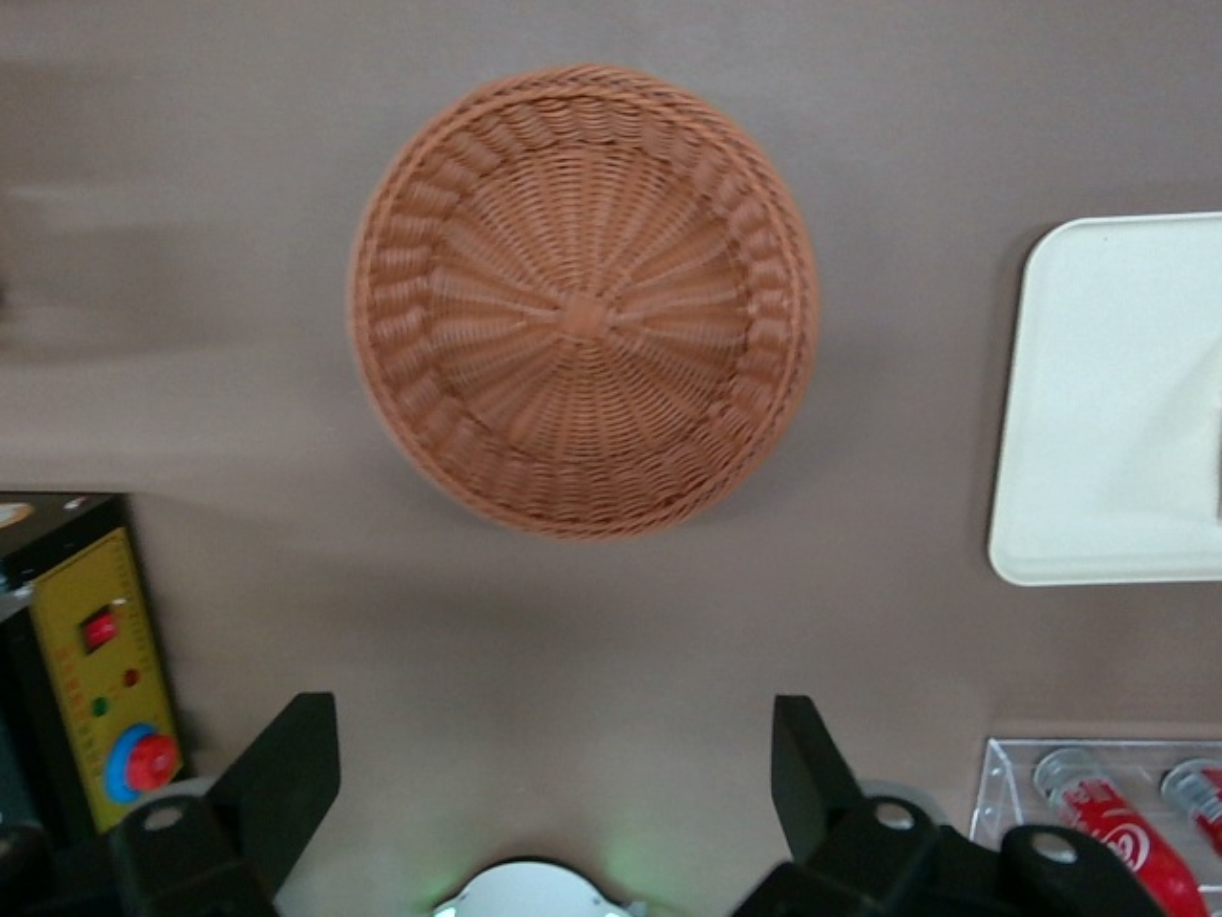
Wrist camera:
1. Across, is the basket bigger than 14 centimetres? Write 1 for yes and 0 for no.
1
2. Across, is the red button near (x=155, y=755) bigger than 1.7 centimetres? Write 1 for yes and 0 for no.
1
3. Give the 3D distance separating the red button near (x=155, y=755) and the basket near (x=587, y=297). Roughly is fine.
roughly 50 centimetres
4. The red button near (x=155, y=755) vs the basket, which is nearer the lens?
the basket
